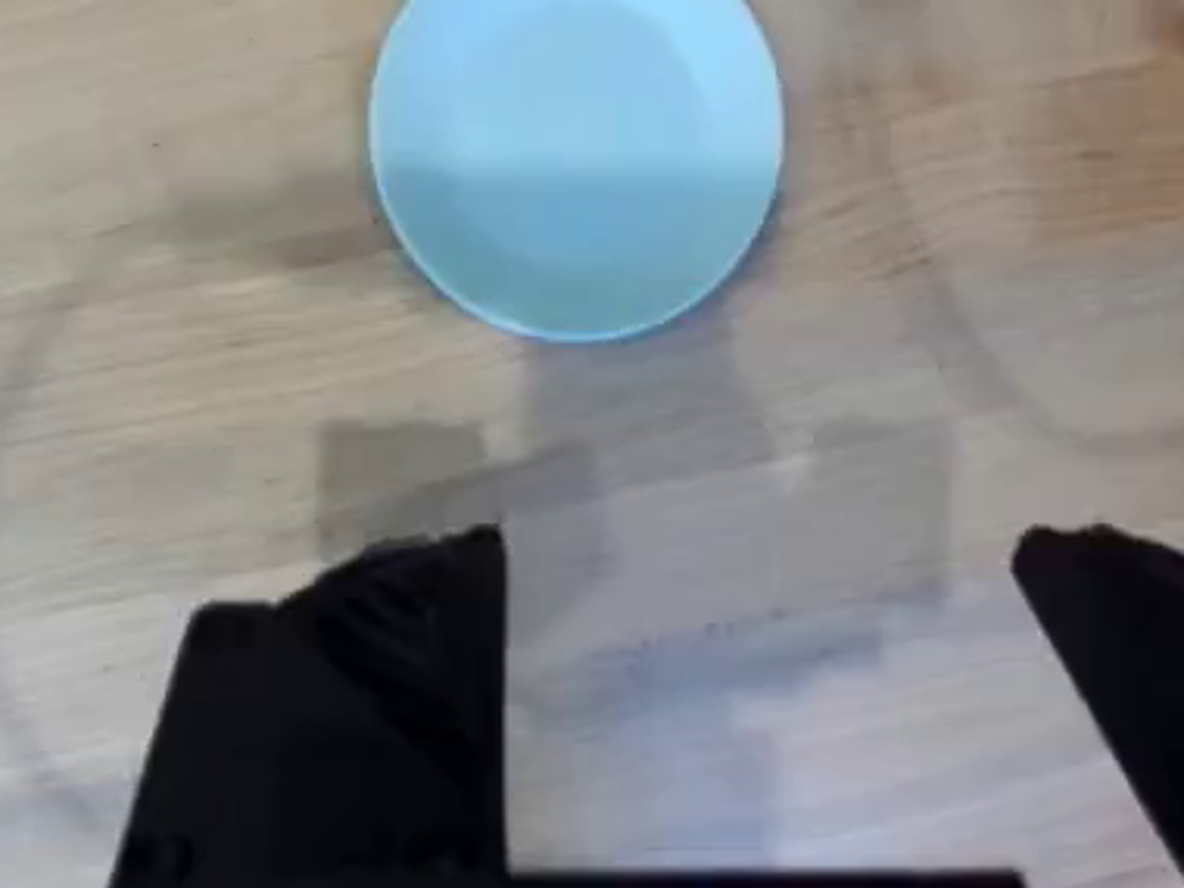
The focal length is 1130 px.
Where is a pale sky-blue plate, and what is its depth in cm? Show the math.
Pixel: (571, 98)
Opposite edges: (372, 127), (780, 127)
Size in pixels = 780 - 372 = 408 px
True size ≈ 11.3 cm
Depth = focal length * true size / size in pixels = 1130 * 11.3 / 408 = 31.3 cm
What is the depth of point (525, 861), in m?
0.351
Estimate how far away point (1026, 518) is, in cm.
34.4
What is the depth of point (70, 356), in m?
0.321
